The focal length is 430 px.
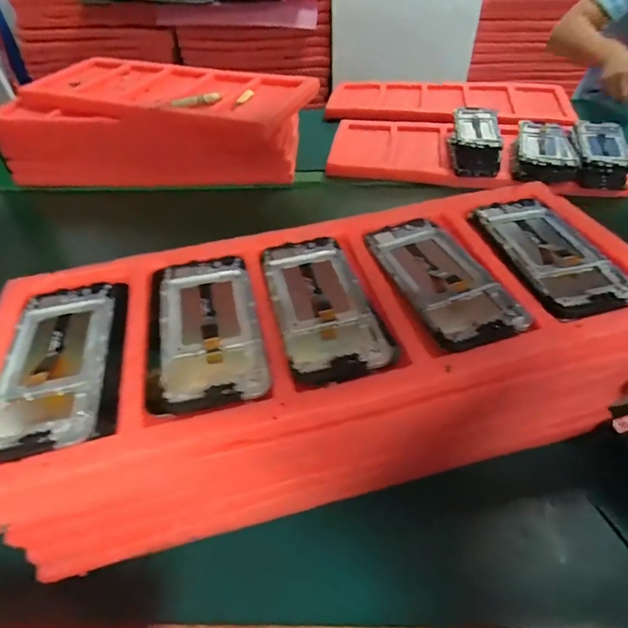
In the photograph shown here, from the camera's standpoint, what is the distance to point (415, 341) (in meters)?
0.322

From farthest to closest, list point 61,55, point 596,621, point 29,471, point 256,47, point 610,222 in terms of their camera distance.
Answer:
point 61,55, point 256,47, point 610,222, point 596,621, point 29,471

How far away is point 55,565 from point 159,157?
68.5cm

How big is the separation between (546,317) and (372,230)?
0.573 feet

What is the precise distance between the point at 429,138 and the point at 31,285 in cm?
82.9

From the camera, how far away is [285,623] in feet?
1.136

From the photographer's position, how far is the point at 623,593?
34.9 centimetres

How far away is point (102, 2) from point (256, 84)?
1.290 m

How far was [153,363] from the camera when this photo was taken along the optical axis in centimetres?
31.5

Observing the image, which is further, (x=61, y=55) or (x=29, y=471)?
(x=61, y=55)

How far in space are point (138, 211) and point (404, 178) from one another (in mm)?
531

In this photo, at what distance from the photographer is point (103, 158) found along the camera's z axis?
0.830m

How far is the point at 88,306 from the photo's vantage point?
0.364 metres

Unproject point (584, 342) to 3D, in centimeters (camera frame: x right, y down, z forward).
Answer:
(19.8, 2.1, 31.4)

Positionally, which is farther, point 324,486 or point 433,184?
point 433,184

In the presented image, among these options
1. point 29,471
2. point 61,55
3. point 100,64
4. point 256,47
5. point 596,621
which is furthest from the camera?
point 61,55

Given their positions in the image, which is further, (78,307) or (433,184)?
(433,184)

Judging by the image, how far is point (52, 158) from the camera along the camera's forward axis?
2.735ft

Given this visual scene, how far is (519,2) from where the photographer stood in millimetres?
1402

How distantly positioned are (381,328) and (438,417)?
8.4cm

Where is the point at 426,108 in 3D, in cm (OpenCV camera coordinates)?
(30.1, -55.2, 115.3)

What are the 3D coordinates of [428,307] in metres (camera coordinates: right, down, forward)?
(0.090, -0.005, 0.340)

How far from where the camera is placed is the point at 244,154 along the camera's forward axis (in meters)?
0.769
